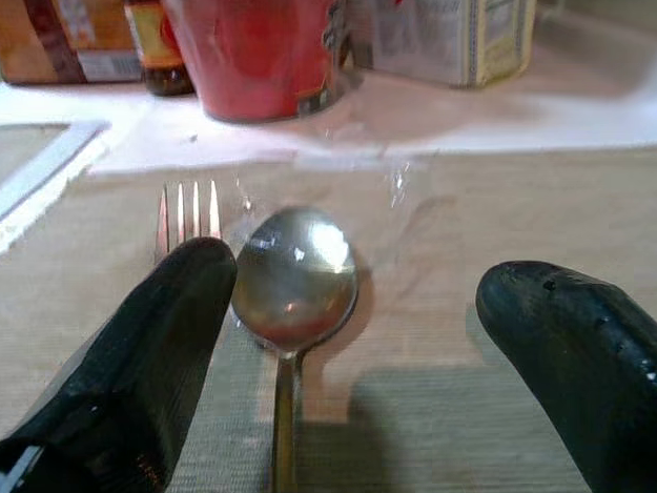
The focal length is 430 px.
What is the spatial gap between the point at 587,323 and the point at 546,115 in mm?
249

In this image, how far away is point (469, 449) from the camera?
100 mm

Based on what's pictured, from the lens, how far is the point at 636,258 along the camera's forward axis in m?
0.151

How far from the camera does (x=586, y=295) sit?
0.073m

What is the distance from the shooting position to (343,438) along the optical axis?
10.4cm

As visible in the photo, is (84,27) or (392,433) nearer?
(392,433)

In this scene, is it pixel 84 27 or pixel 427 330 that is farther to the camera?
pixel 84 27

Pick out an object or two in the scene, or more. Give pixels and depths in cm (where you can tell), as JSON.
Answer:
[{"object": "spoon", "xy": [294, 279], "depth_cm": 14.1}, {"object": "fork", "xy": [196, 213]}]

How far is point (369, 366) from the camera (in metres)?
0.121

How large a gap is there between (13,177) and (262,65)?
16.1cm

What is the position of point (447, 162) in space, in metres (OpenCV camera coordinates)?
(0.063, -0.044, 0.225)

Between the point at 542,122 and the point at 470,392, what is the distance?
21.6 cm

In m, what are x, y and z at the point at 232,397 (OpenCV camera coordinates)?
(-0.025, 0.040, 0.114)

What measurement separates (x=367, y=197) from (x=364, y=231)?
0.029 m

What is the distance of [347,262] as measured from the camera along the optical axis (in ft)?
0.489

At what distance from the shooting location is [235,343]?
130 millimetres

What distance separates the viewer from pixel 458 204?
188mm

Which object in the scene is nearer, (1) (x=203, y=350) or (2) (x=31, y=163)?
(1) (x=203, y=350)
